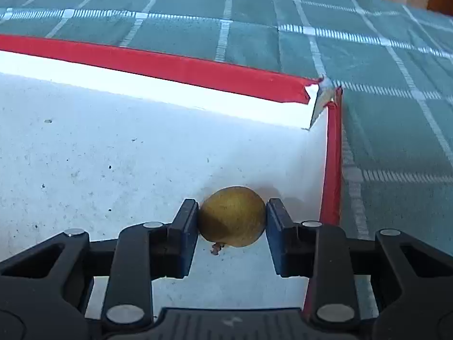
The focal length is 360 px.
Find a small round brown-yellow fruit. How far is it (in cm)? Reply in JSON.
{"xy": [230, 217], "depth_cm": 13.1}
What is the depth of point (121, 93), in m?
0.239
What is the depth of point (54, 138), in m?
0.203
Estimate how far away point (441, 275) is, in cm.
6.9
